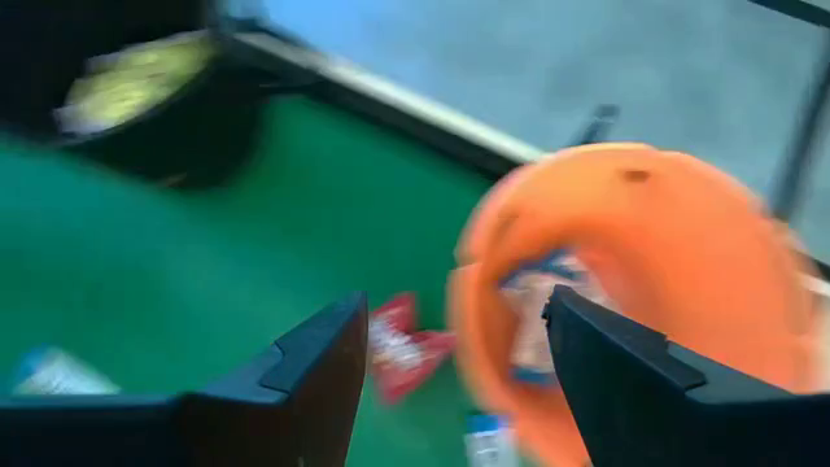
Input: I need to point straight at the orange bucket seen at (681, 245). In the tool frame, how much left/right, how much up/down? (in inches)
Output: 6.0 in to the right; 1.7 in down
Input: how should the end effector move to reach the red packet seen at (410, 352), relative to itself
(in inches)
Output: 0.7 in to the left; 5.1 in down; 6.2 in forward
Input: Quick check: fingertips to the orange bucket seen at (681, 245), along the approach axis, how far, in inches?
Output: around 5.8 in
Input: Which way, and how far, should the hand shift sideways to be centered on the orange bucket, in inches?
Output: 6.0 in to the right
